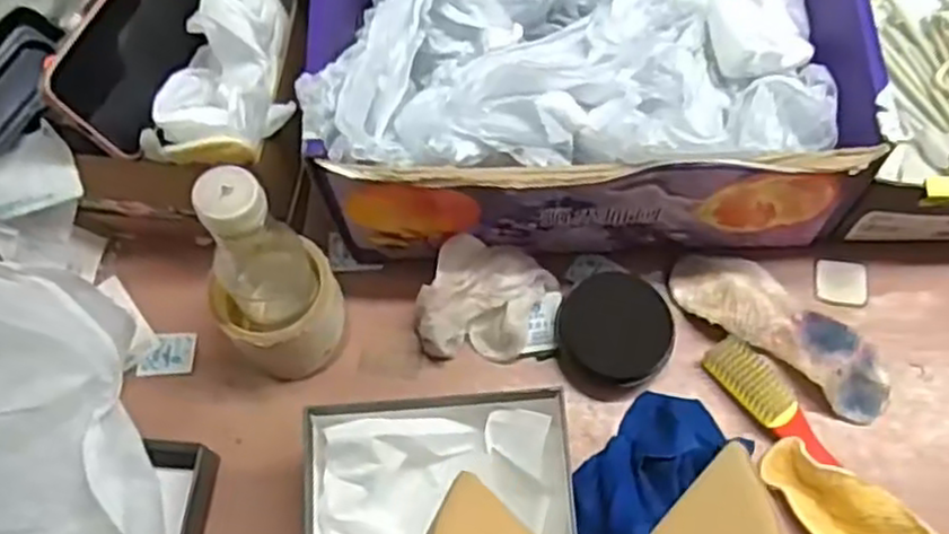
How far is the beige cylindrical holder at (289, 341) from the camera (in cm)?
60.8
